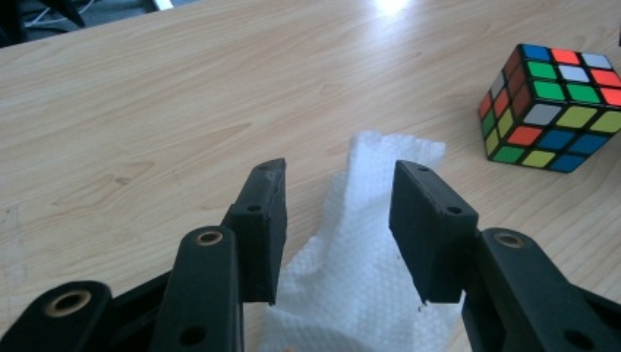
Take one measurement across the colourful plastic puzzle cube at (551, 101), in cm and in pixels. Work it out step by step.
Physical span ≈ 7.6 cm
Edge pixels: (542, 167), (560, 48)
Apparent span = √((560 - 542)² + (167 - 48)²) = 120 px
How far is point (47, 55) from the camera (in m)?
0.281
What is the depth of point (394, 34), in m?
0.312
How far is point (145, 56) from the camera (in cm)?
28.3
